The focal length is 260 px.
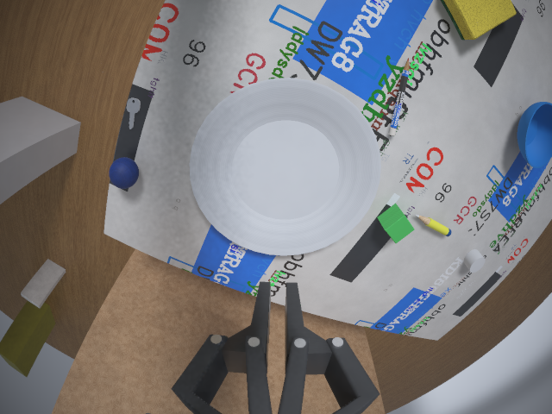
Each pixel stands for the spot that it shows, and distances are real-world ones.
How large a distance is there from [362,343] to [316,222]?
0.731 m

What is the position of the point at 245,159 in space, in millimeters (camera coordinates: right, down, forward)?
(-38, -60, 321)

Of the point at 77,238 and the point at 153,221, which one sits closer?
the point at 153,221

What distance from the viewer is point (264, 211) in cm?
35.9

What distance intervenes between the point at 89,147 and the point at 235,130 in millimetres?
1381

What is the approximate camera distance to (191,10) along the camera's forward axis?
9.06 inches

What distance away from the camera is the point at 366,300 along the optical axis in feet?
1.525

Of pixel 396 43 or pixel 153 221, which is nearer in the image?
pixel 396 43

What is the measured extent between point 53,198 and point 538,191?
233.7 centimetres

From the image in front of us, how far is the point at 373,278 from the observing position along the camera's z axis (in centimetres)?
43.3

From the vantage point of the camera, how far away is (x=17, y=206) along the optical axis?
4.552ft

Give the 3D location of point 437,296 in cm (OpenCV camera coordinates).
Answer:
(35.5, 19.6, 47.3)

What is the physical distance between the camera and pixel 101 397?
1.140 feet

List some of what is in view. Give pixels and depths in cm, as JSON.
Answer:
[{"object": "plate", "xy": [285, 166], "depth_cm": 32.6}, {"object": "key", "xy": [133, 109], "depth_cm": 28.4}, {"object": "ball", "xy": [123, 172], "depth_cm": 29.1}, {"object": "pencil", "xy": [399, 99], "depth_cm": 27.5}, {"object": "sponge", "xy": [478, 15], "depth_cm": 19.2}, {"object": "cube", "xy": [395, 223], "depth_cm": 33.3}]

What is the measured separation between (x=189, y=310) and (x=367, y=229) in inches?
20.87

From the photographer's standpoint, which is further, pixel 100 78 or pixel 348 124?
pixel 100 78

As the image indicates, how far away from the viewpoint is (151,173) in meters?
0.333

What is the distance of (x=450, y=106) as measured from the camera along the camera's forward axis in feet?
0.925
